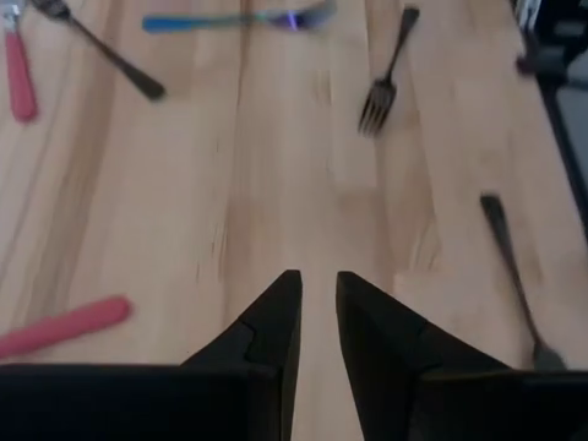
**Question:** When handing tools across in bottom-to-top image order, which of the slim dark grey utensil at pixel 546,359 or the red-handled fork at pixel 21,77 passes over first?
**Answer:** the slim dark grey utensil

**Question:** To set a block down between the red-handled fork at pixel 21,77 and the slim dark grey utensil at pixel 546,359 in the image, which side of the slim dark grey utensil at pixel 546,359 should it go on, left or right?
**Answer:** left

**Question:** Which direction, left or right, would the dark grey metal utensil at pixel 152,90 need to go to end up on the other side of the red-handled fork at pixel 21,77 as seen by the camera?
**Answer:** left

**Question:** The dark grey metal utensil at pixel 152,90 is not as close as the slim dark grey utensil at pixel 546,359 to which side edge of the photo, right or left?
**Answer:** right

